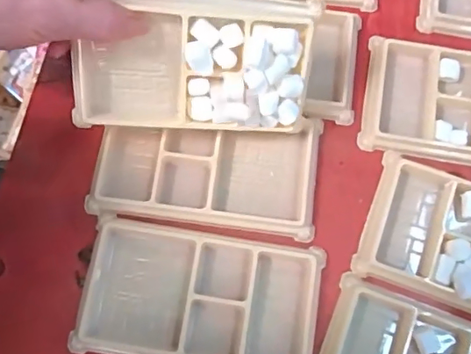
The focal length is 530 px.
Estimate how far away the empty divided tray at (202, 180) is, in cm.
32.7
